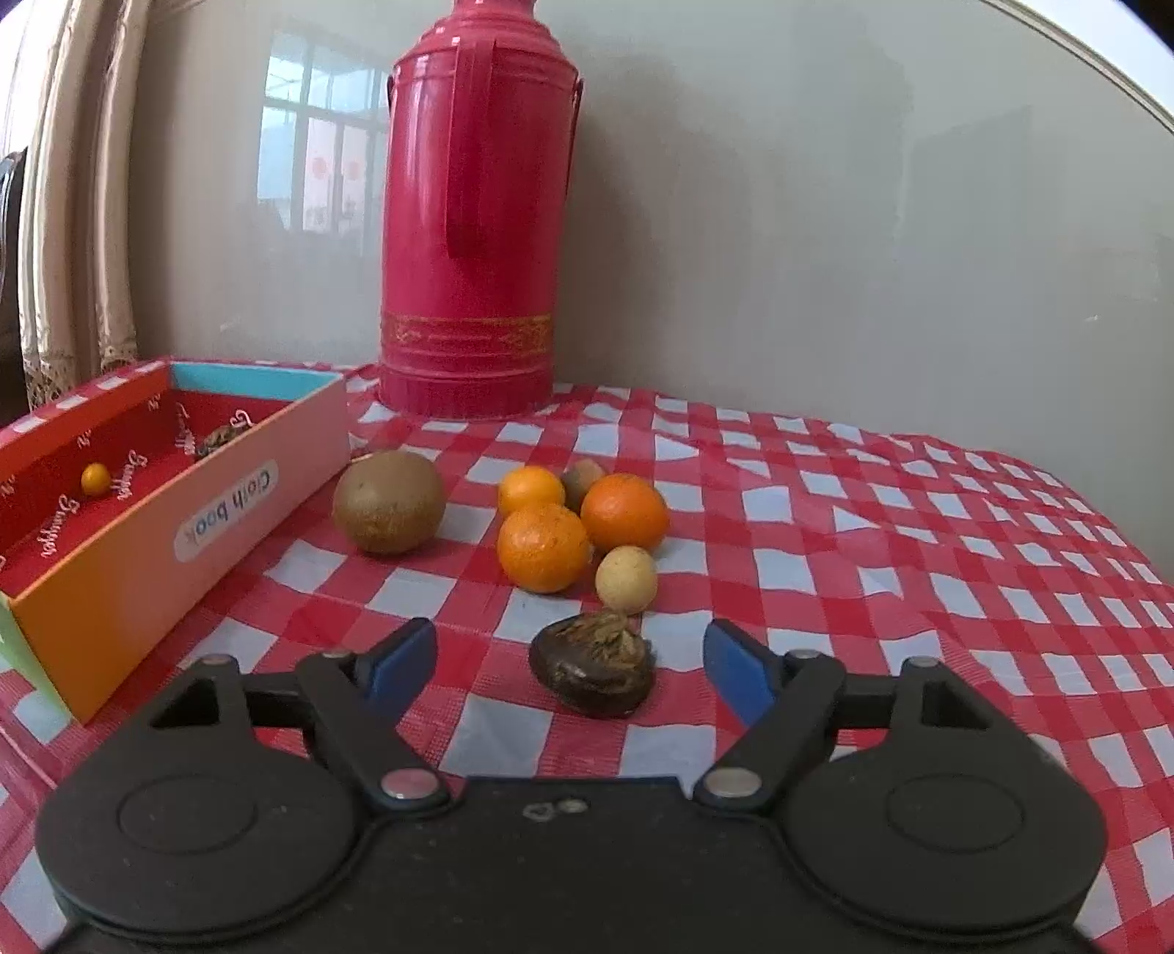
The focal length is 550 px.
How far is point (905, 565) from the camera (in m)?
0.263
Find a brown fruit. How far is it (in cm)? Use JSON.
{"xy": [389, 498], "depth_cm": 23.0}
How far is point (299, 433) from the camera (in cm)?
25.8
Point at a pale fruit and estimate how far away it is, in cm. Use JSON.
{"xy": [625, 577], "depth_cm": 21.4}
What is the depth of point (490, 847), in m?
0.047
